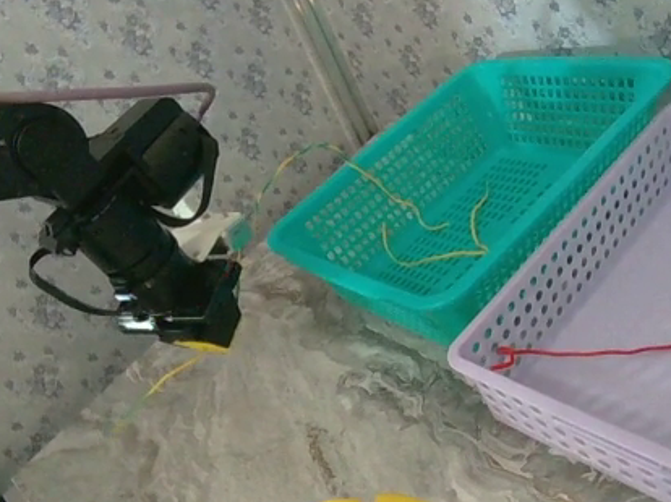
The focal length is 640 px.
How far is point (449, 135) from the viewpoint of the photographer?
2.435 ft

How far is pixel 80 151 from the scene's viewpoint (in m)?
0.42

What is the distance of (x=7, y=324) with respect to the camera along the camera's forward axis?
73.4 cm

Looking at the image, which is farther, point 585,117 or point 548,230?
point 585,117

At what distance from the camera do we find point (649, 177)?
55.2 centimetres

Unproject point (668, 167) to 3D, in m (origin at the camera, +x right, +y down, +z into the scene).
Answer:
(0.304, -0.076, 0.569)

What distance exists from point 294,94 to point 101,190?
552 mm

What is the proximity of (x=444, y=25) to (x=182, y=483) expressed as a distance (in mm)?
608

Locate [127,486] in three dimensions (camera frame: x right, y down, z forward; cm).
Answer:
(-20.1, 22.8, 60.5)

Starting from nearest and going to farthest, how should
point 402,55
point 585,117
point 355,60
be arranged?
1. point 585,117
2. point 402,55
3. point 355,60

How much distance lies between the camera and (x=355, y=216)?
0.69 m

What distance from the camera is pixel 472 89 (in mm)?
748

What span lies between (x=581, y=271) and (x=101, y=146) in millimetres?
382

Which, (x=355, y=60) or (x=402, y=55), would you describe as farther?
(x=355, y=60)

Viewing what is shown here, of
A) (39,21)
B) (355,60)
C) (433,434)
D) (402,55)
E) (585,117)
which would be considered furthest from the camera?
(355,60)

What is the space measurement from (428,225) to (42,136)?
425 millimetres

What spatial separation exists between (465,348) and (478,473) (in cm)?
9.3

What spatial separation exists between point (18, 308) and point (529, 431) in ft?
1.93

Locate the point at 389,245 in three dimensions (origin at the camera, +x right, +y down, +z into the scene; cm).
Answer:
(6.1, -0.6, 71.2)

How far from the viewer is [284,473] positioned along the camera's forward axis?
530 mm

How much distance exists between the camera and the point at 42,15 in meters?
0.72

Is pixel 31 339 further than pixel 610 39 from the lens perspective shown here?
Yes

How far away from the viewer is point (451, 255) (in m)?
0.65
